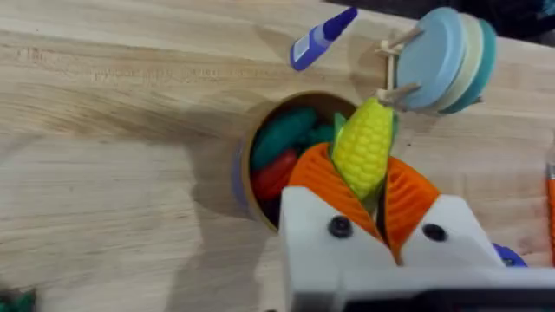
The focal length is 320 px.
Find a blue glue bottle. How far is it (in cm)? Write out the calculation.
Location: (323, 36)
Opposite edges: (314, 27), (330, 45)
Span in the image = sqrt((330 - 314)^2 + (45 - 27)^2) = 24 px
Actual span ≈ 2.8 cm
Distance from the camera = focal length * actual span / span in the image = 320 * 2.8 / 24 = 37.3 cm
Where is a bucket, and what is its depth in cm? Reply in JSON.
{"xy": [245, 184], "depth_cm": 26.1}
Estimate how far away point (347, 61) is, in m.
0.443
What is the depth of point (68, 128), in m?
0.306
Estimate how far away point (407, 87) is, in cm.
39.9
